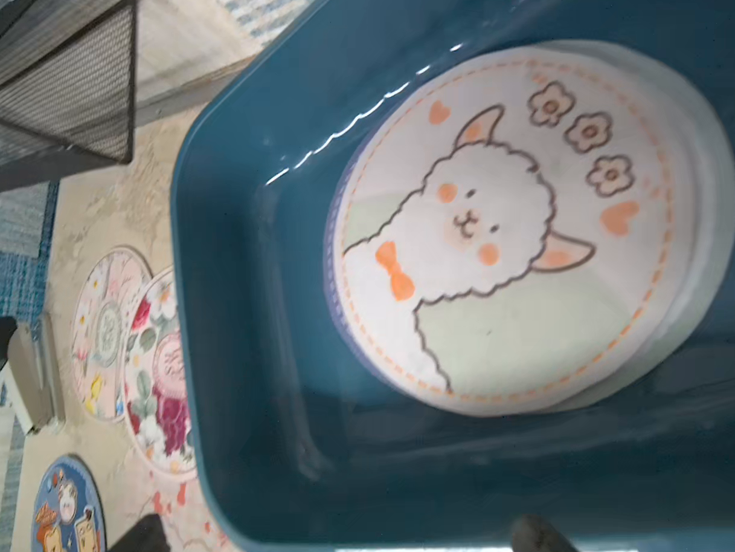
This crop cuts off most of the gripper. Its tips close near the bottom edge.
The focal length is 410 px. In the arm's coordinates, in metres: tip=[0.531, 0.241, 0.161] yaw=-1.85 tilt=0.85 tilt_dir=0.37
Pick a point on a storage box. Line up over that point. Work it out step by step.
Storage box: pixel (244, 304)
Going straight down, the gripper lands at: (492, 464)
Error right in the picture ≈ -0.161 m
Error up in the picture ≈ 0.088 m
Picture right, in the arm's axes = (cos(yaw), sin(yaw)) = (cos(-1.85), sin(-1.85)) = (-0.276, -0.961)
Picture up, in the arm's axes = (-sin(yaw), cos(yaw)) = (0.961, -0.276)
Move = error right × picture right + error up × picture up = -0.161 × (-0.276, -0.961) + 0.088 × (0.961, -0.276) = (0.129, 0.130) m
Goal = tip + move = (0.531, 0.241) + (0.129, 0.130) = (0.660, 0.371) m
Distance to move = √(0.129² + 0.130²) = 0.183 m
Already lined up (within 0.02 m)? 0.183 ≥ 0.02, so no
